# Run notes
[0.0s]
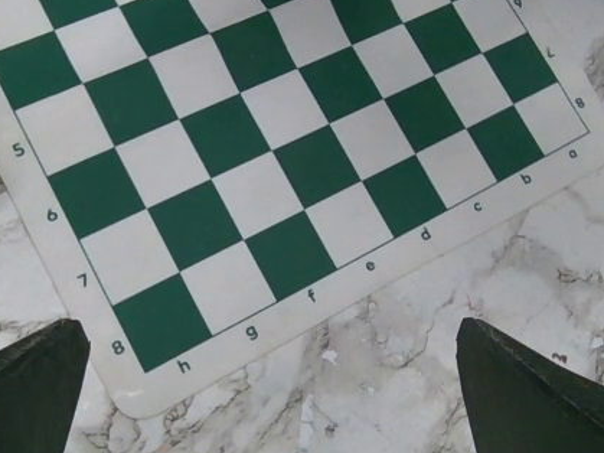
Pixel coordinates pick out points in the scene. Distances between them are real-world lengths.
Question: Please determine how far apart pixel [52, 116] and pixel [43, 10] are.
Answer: roughly 6.1 centimetres

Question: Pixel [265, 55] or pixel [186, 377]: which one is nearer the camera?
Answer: pixel [186, 377]

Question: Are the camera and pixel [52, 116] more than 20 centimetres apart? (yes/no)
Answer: yes

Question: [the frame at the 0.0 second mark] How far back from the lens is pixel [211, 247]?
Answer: roughly 32.4 centimetres

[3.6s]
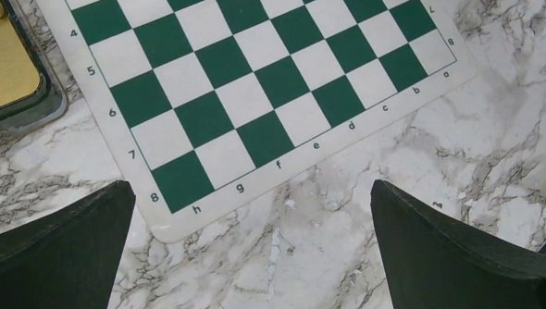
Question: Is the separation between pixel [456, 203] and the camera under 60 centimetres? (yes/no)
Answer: yes

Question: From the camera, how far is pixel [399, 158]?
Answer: roughly 35.3 centimetres

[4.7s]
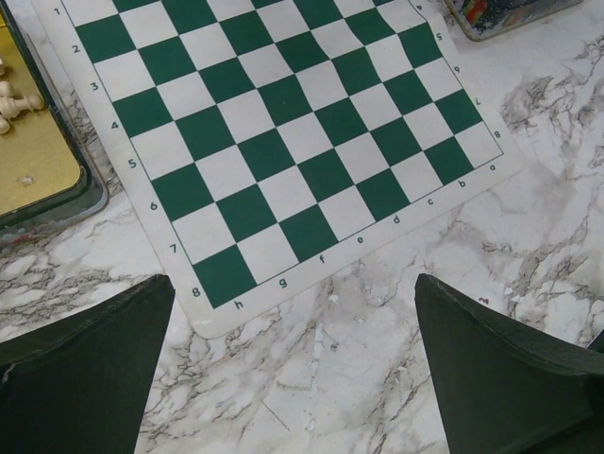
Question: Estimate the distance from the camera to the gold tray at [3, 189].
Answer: roughly 30.1 centimetres

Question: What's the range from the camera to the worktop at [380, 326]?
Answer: roughly 32.6 centimetres

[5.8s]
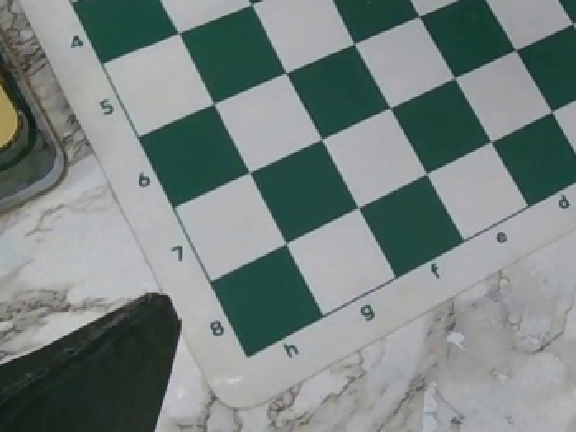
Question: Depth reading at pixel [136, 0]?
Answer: roughly 35.7 centimetres

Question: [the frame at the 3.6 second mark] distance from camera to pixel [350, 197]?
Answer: roughly 33.8 centimetres

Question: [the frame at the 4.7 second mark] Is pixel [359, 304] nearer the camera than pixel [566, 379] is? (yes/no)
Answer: no

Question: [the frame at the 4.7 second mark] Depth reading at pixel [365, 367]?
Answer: roughly 31.6 centimetres

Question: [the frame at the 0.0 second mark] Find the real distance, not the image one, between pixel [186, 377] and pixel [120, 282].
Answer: roughly 5.8 centimetres

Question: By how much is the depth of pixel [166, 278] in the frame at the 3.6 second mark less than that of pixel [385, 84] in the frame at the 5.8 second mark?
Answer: 4.9 centimetres

